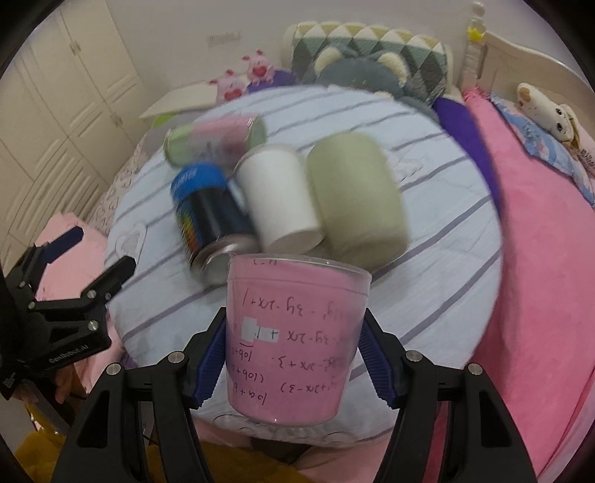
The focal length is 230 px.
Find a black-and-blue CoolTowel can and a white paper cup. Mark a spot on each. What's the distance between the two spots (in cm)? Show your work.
Black-and-blue CoolTowel can: at (215, 229), depth ≈ 16.7 cm
White paper cup: at (269, 173), depth ≈ 18.2 cm
Offset in the image plane ≈ 6.2 cm
Depth offset = 18.2 - 16.7 = 1.5 cm
Distance = √(offset in the image plane² + depth offset²) = √(6.2² + 1.5²) = 6.4 cm
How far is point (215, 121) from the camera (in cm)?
24.0
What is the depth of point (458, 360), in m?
0.147
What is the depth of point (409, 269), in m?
0.186
